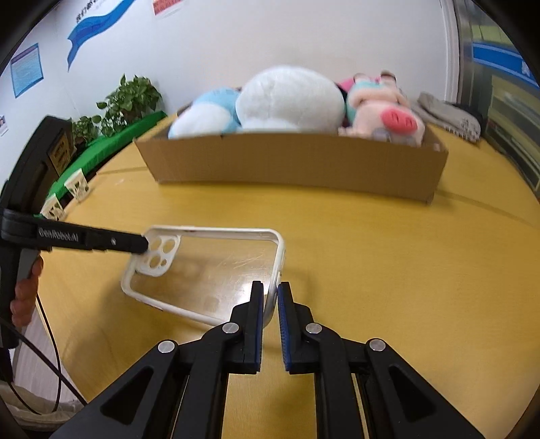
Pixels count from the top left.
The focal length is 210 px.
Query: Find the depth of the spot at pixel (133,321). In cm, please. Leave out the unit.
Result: 16.0
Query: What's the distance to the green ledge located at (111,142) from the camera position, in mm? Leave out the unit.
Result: 838
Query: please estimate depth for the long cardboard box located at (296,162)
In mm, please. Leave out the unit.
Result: 232
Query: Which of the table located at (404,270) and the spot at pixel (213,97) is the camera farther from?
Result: spot at pixel (213,97)
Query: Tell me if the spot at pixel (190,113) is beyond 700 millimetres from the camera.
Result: no
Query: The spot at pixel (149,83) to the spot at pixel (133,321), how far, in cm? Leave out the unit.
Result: 142.8
